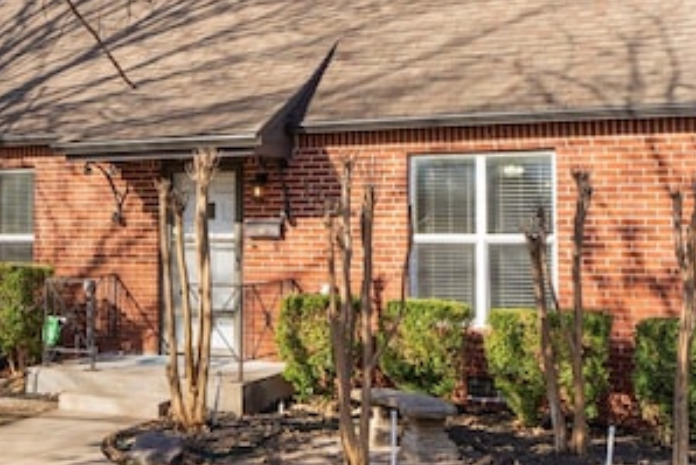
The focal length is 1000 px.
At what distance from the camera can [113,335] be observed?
1173 cm

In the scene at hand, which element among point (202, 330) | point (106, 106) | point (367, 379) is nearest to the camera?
point (367, 379)

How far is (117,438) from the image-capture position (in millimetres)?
8502

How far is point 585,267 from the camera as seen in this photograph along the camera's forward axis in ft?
31.5

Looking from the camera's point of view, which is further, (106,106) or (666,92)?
(106,106)

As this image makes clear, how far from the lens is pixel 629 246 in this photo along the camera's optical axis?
9.47 meters

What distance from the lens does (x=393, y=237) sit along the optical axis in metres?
10.4

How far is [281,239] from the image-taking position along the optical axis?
10.8 m

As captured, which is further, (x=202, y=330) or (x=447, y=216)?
(x=447, y=216)

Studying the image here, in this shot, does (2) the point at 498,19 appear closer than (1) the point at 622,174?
No

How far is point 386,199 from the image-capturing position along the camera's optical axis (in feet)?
33.9

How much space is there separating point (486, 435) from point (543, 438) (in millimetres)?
466

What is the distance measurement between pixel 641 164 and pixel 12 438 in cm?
615

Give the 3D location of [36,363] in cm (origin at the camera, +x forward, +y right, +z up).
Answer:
(1162, -369, -155)

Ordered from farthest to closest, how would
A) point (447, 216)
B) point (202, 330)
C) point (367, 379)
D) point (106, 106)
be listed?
point (106, 106), point (447, 216), point (202, 330), point (367, 379)

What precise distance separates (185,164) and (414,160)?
8.81 feet

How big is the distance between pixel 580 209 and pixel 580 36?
3275 mm

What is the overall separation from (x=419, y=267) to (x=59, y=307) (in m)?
4.28

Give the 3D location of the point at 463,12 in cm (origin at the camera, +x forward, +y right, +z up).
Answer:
(1183, 135, 260)

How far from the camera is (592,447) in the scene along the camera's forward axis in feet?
28.4

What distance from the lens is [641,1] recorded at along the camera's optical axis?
1092 centimetres

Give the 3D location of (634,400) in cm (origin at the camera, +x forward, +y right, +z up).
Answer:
(932, 252, -148)

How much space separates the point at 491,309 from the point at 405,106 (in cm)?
217
